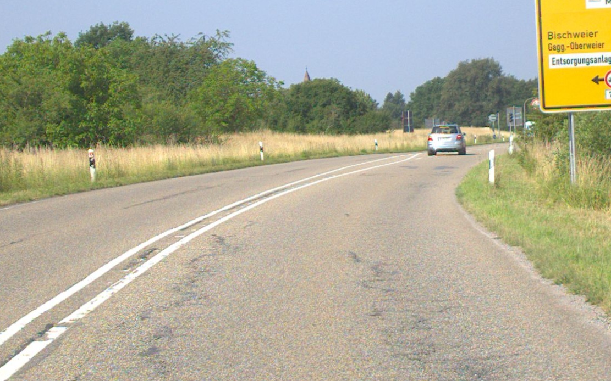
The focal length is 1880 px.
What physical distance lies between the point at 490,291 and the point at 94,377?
20.1 ft

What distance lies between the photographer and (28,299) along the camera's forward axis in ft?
52.8

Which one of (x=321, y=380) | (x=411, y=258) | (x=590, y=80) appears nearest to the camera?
(x=321, y=380)

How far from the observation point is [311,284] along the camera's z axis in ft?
56.8

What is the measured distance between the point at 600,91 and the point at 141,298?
2167cm

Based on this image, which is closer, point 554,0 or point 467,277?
point 467,277

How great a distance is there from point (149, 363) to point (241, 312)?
10.4 ft

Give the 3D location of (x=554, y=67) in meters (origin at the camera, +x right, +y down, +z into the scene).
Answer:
(4.85, -2.37, 36.59)

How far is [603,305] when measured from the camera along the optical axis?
14.8 meters

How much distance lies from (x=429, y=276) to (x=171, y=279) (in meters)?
2.51

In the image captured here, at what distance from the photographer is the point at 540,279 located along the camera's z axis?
17646 millimetres

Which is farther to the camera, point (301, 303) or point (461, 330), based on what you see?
point (301, 303)

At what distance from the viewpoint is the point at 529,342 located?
12.7 m

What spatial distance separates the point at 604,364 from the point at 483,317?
3.06 m

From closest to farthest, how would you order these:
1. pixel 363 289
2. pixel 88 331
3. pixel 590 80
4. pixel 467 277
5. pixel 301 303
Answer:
1. pixel 88 331
2. pixel 301 303
3. pixel 363 289
4. pixel 467 277
5. pixel 590 80

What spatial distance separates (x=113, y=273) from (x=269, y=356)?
6771 millimetres

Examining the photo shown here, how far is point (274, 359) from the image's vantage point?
11.9 metres

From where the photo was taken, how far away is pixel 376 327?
1380 cm

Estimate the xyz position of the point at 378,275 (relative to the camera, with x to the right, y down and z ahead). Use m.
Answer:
(0.71, 0.82, 18.26)

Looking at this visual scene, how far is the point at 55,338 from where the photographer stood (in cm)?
1309

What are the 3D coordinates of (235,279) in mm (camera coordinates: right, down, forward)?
(-683, 853, 18276)

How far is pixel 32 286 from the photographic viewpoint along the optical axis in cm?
1736

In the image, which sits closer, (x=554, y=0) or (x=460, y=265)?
(x=460, y=265)
